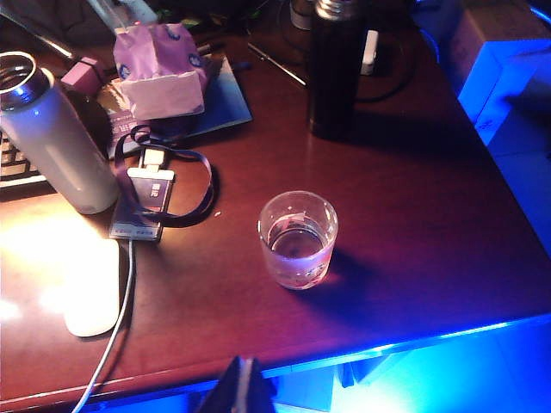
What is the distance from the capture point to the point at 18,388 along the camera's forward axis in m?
0.397

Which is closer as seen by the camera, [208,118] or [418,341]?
[418,341]

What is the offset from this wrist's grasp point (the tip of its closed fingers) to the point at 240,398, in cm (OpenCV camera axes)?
(0.0, 0.3, -1.1)

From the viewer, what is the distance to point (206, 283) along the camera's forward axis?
1.483 ft

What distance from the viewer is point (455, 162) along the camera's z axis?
0.534 metres

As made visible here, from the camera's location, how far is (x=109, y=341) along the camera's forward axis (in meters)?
0.419

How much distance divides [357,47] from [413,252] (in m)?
0.247

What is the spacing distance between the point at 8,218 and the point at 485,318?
58.5cm

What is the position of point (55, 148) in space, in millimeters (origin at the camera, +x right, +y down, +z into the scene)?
(-232, -61, 402)

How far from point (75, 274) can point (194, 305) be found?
14.4 cm

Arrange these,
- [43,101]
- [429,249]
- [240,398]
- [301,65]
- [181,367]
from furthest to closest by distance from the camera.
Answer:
[301,65] → [429,249] → [181,367] → [43,101] → [240,398]

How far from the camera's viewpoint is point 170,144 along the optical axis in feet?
1.802

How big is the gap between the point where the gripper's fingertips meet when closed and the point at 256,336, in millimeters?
342

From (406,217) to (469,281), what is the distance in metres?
0.102

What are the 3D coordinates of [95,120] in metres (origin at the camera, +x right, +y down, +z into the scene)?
(-0.263, -0.122, 0.552)

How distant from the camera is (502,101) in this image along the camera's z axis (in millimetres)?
716

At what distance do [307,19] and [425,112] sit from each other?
25.8cm

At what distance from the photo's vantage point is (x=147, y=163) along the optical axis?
0.536 m

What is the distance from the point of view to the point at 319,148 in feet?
1.804

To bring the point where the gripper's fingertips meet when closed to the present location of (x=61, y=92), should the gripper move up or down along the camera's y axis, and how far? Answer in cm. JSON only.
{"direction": "up", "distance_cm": 15.2}

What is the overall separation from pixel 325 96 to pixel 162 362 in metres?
0.364

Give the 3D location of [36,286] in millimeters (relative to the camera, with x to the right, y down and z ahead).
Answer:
(-284, 91, 453)

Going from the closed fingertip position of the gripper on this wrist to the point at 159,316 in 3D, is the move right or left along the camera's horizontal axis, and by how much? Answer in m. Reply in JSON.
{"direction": "left", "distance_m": 0.127}

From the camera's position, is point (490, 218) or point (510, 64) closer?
point (490, 218)

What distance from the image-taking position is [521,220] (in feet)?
1.602

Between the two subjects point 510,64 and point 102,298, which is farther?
point 510,64

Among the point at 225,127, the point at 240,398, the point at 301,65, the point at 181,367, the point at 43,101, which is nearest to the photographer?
the point at 240,398
